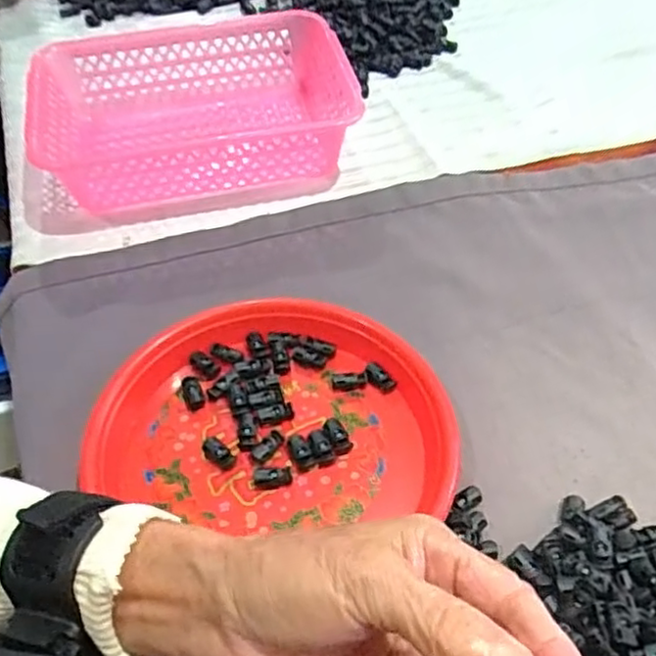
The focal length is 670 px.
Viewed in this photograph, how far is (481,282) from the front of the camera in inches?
23.38

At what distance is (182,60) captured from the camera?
760 mm

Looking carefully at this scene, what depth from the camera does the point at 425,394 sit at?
49.9cm

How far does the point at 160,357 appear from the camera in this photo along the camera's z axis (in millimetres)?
517

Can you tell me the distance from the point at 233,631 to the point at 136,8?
94.6 centimetres

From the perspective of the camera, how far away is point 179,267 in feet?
2.030

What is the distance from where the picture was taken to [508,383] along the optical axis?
52.9 cm

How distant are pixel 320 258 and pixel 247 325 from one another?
0.362ft

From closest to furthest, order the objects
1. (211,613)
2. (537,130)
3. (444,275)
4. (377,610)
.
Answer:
(377,610) < (211,613) < (444,275) < (537,130)

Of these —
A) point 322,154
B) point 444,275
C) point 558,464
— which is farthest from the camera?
point 322,154

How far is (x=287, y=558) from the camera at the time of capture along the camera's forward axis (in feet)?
0.681

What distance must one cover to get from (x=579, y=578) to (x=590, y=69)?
0.644m

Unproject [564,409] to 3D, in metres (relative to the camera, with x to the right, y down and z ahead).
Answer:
(0.180, 0.065, 0.509)

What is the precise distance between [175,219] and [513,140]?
0.367 metres

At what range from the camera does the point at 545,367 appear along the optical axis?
1.758 ft

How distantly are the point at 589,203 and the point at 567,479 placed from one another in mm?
309

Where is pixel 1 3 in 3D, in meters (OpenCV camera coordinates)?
(-0.463, -0.452, 0.980)

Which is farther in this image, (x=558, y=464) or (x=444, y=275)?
(x=444, y=275)

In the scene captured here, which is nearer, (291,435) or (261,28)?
(291,435)

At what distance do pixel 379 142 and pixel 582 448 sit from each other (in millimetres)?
406

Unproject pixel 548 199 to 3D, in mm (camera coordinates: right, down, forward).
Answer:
(214, -122, 668)

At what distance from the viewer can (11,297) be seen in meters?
0.596

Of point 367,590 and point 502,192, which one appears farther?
point 502,192
